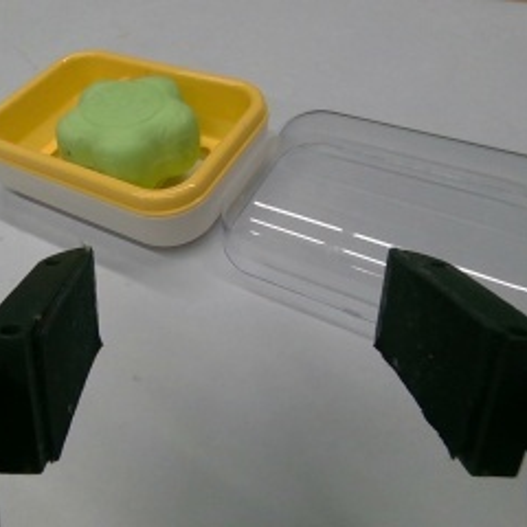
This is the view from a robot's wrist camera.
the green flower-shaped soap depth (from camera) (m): 0.202
